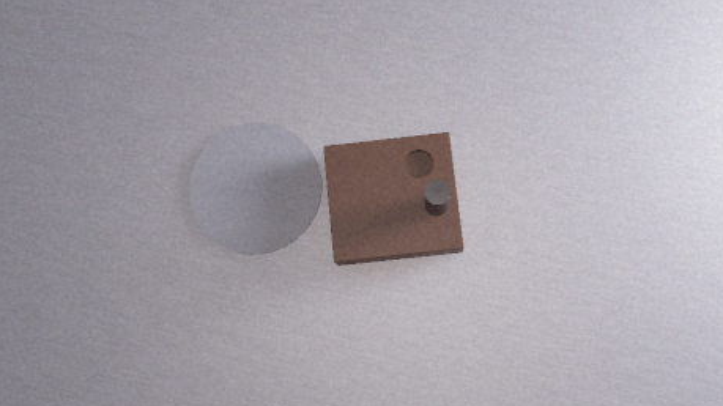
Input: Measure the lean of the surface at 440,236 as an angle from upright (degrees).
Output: 90
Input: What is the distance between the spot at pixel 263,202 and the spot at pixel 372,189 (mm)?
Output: 84
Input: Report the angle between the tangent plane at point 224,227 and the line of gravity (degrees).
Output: 90
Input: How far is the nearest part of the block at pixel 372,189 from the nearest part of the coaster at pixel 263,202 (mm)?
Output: 6
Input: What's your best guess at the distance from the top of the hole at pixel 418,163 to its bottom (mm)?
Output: 6
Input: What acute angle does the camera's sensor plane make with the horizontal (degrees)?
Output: 10
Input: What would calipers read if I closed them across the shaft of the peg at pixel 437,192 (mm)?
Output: 16
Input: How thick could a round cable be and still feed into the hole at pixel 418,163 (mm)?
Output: 20
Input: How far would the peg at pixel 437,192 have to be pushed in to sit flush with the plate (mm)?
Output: 50
